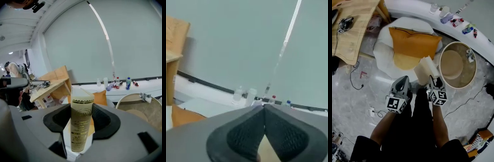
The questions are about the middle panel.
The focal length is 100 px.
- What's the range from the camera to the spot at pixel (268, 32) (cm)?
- 90.2 cm
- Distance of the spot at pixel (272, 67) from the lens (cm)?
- 103.8 cm
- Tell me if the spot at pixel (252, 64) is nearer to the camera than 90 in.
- yes
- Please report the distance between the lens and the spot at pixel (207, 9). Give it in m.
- 0.795 m
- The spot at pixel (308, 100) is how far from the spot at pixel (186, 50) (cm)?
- 157.3 cm
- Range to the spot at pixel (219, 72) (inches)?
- 40.5 in
